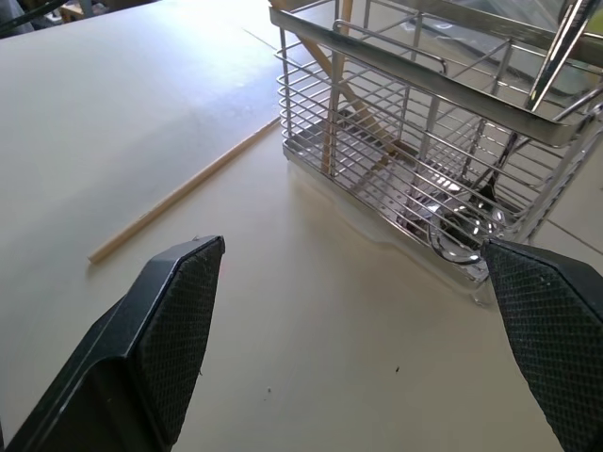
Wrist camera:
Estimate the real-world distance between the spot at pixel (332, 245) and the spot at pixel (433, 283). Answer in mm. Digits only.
77
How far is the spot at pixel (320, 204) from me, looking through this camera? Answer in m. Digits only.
0.313
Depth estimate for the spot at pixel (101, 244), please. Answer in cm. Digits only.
29.1
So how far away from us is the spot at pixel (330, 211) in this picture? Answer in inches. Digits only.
12.1
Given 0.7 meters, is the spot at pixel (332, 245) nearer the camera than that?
Yes
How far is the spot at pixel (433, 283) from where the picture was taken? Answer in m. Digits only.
0.255
